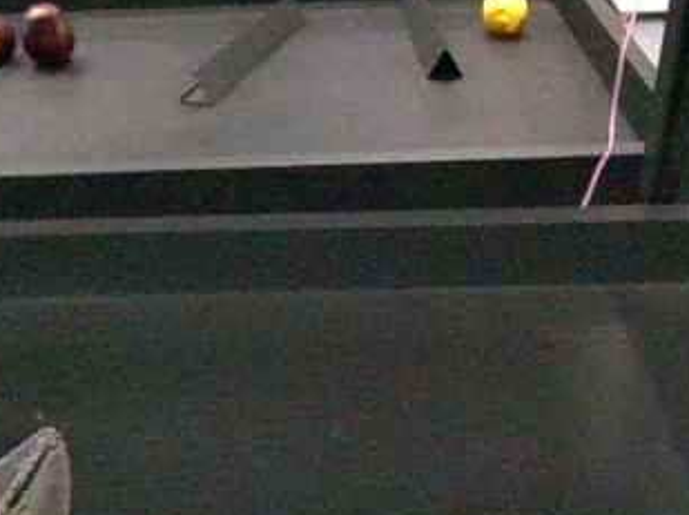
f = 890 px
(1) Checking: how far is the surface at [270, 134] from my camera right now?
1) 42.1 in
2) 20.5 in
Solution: 1)
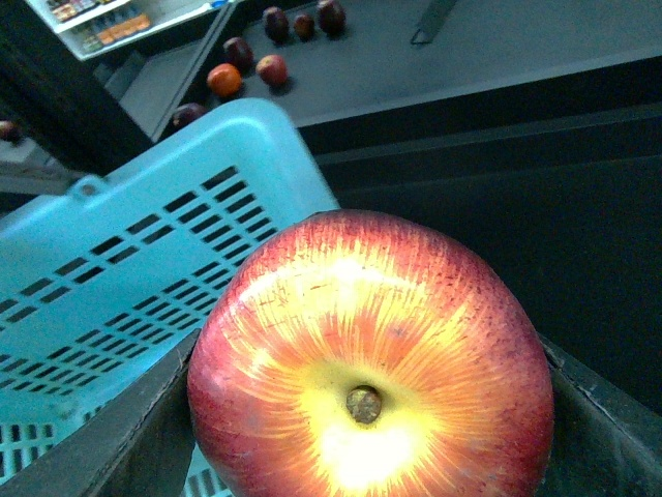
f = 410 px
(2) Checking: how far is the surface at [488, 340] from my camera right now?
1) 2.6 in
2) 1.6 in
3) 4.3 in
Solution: 1)
